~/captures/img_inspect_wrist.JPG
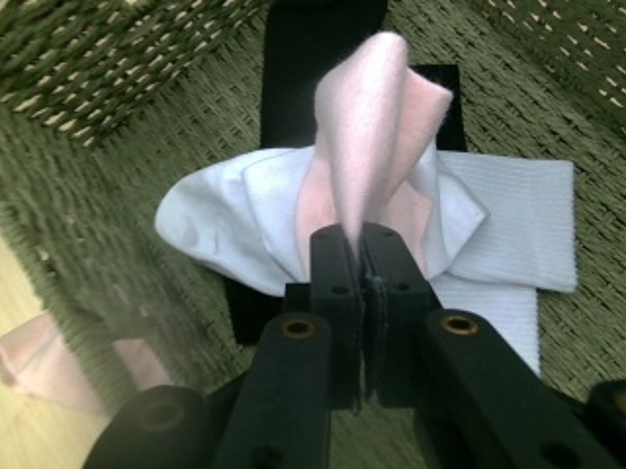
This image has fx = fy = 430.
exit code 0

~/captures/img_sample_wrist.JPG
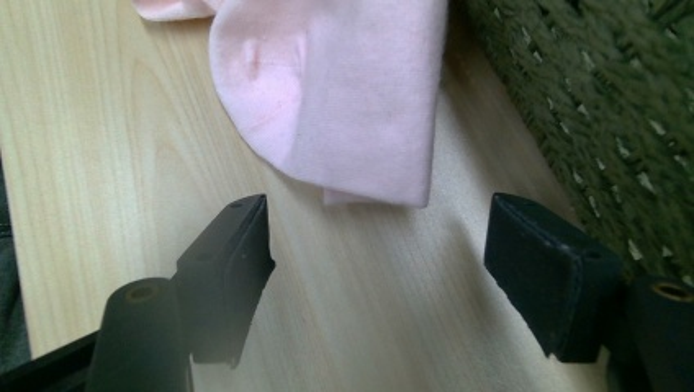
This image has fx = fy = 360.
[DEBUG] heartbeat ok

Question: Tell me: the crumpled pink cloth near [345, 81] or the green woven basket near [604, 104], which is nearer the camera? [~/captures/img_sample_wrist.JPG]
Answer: The green woven basket is nearer.

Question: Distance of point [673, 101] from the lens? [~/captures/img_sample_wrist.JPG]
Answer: It's roughly 0.070 meters from the lens.

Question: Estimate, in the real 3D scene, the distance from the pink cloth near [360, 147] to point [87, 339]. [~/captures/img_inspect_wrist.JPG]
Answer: Roughly 0.111 meters.

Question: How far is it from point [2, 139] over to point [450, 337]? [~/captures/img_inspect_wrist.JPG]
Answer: It comes to 0.213 meters.

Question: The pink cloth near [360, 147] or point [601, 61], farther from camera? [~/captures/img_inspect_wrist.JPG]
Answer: Point [601, 61], I'd say.

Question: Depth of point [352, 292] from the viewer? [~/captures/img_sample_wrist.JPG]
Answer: Approximately 0.129 meters.

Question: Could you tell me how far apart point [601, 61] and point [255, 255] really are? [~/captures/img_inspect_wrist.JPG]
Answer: Around 0.201 meters, point to point.

